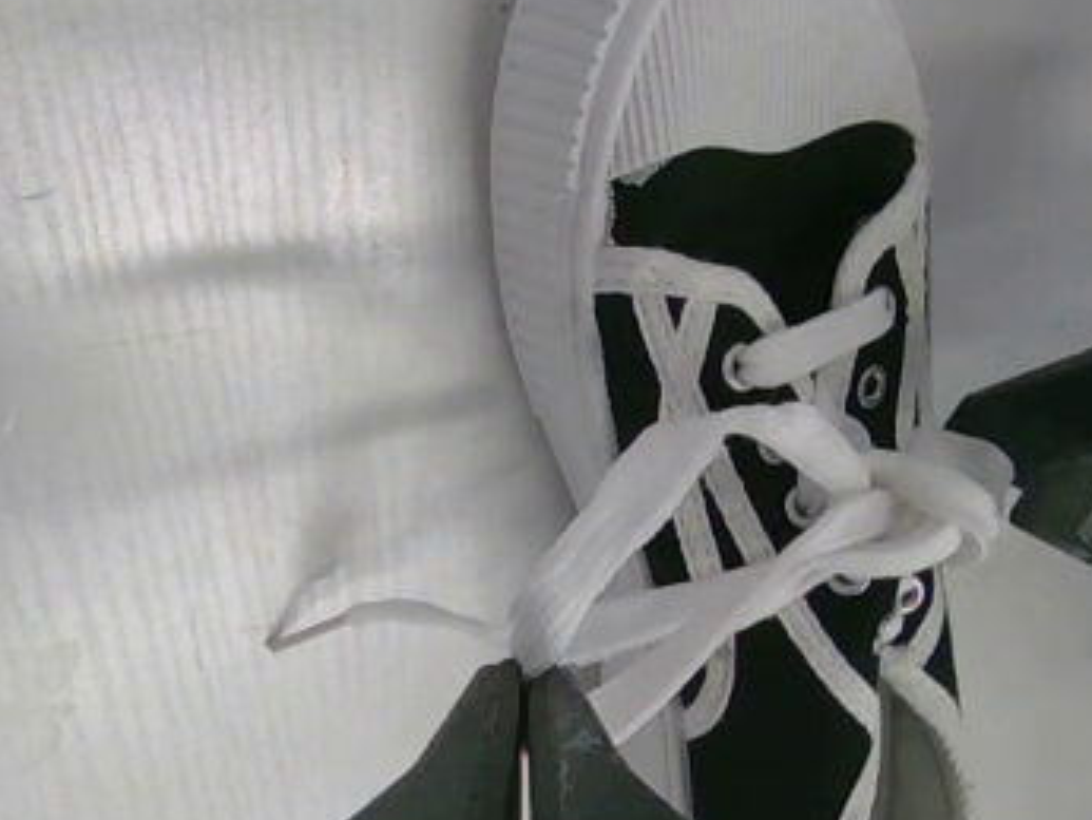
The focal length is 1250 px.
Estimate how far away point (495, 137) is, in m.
0.240
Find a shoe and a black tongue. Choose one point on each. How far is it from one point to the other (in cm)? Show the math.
Shoe: pixel (707, 106), depth ~ 22.2 cm
Black tongue: pixel (777, 216), depth ~ 23.8 cm
Offset across the image ~ 2.2 cm
Depth offset = 23.8 - 22.2 = 1.6 cm
Straight-line distance = sqrt(offset across the image**2 + depth offset**2) = sqrt(2.2**2 + 1.6**2) = 2.7 cm
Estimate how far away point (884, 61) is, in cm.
24.2
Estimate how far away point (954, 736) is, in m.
0.274
